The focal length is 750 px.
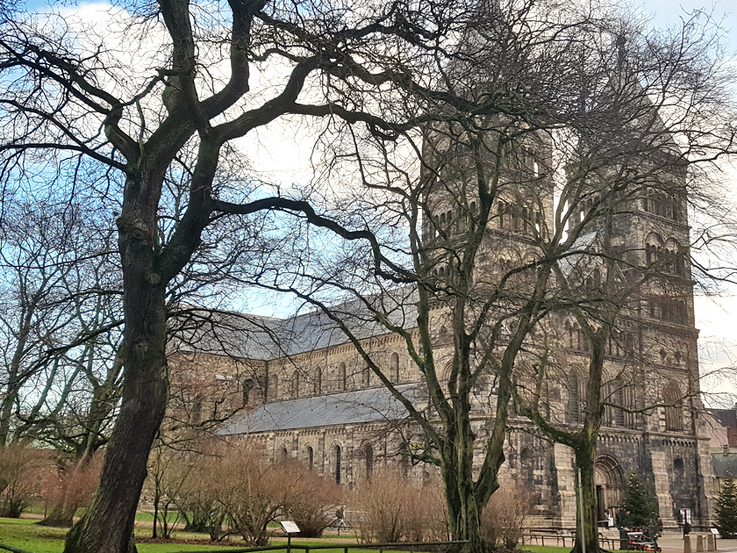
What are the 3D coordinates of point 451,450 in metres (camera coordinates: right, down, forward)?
(1.79, 3.75, 16.16)

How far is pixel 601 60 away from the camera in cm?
1189

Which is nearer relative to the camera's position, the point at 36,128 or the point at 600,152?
the point at 36,128

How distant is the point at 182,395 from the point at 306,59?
14.6m

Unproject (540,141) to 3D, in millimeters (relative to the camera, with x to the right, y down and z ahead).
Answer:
(2315, -1816, 10109)

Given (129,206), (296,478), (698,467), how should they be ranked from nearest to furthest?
(129,206) → (296,478) → (698,467)

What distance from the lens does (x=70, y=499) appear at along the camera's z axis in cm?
2298

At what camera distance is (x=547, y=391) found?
66.5ft

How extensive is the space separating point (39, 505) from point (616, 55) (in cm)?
3297

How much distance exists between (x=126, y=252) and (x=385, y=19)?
4.12m

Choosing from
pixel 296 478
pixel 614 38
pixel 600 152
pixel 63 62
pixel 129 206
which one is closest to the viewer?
pixel 63 62

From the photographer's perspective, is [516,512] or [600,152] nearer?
[600,152]

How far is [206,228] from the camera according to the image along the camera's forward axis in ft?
45.6

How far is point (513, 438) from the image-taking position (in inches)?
1358

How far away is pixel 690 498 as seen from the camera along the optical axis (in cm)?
4122

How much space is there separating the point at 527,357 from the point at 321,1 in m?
18.5

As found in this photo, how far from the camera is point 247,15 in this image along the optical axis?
8.71 metres

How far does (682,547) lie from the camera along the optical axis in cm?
3054

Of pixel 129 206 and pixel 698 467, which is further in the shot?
pixel 698 467

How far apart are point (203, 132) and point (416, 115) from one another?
2604 millimetres

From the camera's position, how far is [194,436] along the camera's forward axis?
19677mm

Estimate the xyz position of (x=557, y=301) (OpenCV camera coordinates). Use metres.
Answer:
(3.27, 0.43, 12.95)

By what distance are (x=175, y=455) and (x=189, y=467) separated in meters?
1.34
